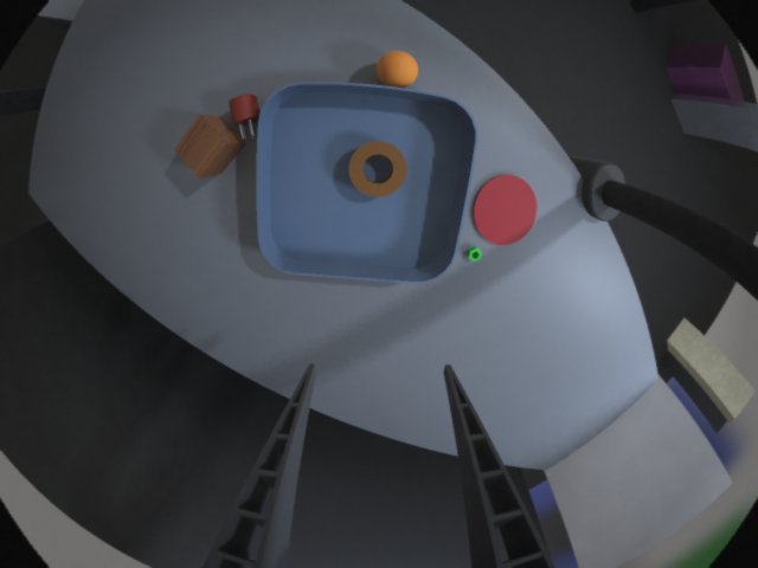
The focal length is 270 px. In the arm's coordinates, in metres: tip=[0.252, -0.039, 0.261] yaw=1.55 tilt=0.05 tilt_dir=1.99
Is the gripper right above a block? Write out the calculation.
Block: at (209, 146)
Going straight down, the gripper lands at: (372, 230)
Gap right in the image ~ -0.168 m
Gap up in the image ~ 0.117 m
Image right, in the arm's axes = (cos(yaw), sin(yaw)) = (cos(1.55), sin(1.55)) = (0.021, 1.000)
Image up, in the arm's axes = (-sin(yaw), cos(yaw)) = (-1.000, 0.021)
Move = gap right * image right + gap up * image up = -0.168 * (0.021, 1.000) + 0.117 * (-1.000, 0.021) = (-0.121, -0.166) m
Goal = tip + move = (0.252, -0.039) + (-0.121, -0.166) = (0.131, -0.205) m
Distance to move = sqrt((-0.121)**2 + (-0.166)**2) = 0.205 m
Lined up (within 0.02 m)? 0.205 >= 0.02, so no
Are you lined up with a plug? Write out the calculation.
Plug: at (245, 113)
Going straight down, the gripper lands at: (372, 230)
Gap right in the image ~ -0.130 m
Gap up in the image ~ 0.146 m
Image right, in the arm's axes = (cos(yaw), sin(yaw)) = (cos(1.55), sin(1.55)) = (0.021, 1.000)
Image up, in the arm's axes = (-sin(yaw), cos(yaw)) = (-1.000, 0.021)
Move = gap right * image right + gap up * image up = -0.130 * (0.021, 1.000) + 0.146 * (-1.000, 0.021) = (-0.149, -0.127) m
Goal = tip + move = (0.252, -0.039) + (-0.149, -0.127) = (0.103, -0.166) m
Distance to move = sqrt((-0.149)**2 + (-0.127)**2) = 0.196 m
Lined up (within 0.02 m)? 0.196 >= 0.02, so no
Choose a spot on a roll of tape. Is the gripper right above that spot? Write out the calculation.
Roll of tape: at (386, 185)
Going straight down, the gripper lands at: (372, 230)
Gap right in the image ~ 0.016 m
Gap up in the image ~ 0.055 m
Image right, in the arm's axes = (cos(yaw), sin(yaw)) = (cos(1.55), sin(1.55)) = (0.021, 1.000)
Image up, in the arm's axes = (-sin(yaw), cos(yaw)) = (-1.000, 0.021)
Move = gap right * image right + gap up * image up = 0.016 * (0.021, 1.000) + 0.055 * (-1.000, 0.021) = (-0.055, 0.017) m
Goal = tip + move = (0.252, -0.039) + (-0.055, 0.017) = (0.197, -0.022) m
Distance to move = sqrt((-0.055)**2 + 0.017**2) = 0.058 m
Lined up (within 0.02 m)? 0.058 >= 0.02, so no
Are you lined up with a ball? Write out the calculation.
Ball: at (397, 69)
Going straight down, the gripper lands at: (372, 230)
Gap right in the image ~ 0.024 m
Gap up in the image ~ 0.178 m
Image right, in the arm's axes = (cos(yaw), sin(yaw)) = (cos(1.55), sin(1.55)) = (0.021, 1.000)
Image up, in the arm's axes = (-sin(yaw), cos(yaw)) = (-1.000, 0.021)
Move = gap right * image right + gap up * image up = 0.024 * (0.021, 1.000) + 0.178 * (-1.000, 0.021) = (-0.177, 0.028) m
Goal = tip + move = (0.252, -0.039) + (-0.177, 0.028) = (0.075, -0.011) m
Distance to move = sqrt((-0.177)**2 + 0.028**2) = 0.179 m
Lined up (within 0.02 m)? 0.179 >= 0.02, so no
